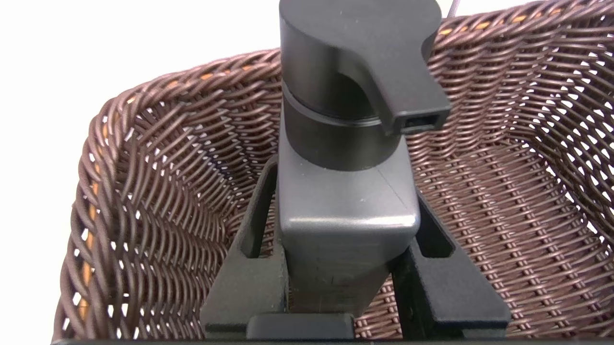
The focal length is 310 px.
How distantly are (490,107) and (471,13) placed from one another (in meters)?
0.070

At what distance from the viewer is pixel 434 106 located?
0.048 m

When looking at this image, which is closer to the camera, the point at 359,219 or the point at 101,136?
the point at 359,219

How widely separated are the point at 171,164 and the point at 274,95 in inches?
2.59

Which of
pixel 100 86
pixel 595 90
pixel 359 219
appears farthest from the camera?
pixel 595 90

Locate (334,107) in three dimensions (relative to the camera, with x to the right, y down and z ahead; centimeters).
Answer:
(0.6, -1.4, 6.7)

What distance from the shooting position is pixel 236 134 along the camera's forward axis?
0.175 m

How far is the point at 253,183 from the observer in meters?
0.211

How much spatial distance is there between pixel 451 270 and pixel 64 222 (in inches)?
11.06

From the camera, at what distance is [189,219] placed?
171 mm

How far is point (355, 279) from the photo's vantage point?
0.102 m

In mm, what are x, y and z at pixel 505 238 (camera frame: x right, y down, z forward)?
(131, 42, 201)

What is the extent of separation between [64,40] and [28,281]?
7.26 inches

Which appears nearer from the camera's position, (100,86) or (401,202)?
(401,202)

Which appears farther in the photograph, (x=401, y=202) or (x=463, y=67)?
(x=463, y=67)

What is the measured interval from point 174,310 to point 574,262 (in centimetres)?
23.1

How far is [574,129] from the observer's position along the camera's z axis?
20.0 cm

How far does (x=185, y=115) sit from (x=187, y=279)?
3.22 inches

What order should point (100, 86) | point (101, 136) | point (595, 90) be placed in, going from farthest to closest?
point (595, 90) → point (100, 86) → point (101, 136)

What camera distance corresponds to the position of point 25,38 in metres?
0.133

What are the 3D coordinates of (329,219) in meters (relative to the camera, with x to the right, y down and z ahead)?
(0.006, 0.011, 0.077)

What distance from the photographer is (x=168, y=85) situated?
0.482 feet

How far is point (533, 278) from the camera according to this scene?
18.8 centimetres
